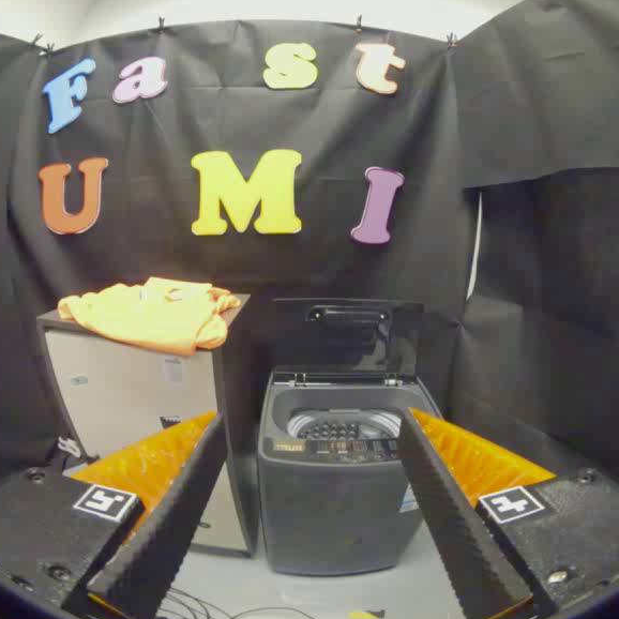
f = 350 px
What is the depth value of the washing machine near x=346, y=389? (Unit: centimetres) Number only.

83.1

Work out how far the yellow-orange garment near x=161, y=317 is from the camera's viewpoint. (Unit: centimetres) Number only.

55.3

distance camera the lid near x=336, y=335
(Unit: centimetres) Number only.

83.4

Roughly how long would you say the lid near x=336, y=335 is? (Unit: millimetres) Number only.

360

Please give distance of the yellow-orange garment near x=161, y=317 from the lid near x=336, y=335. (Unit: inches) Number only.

16.9

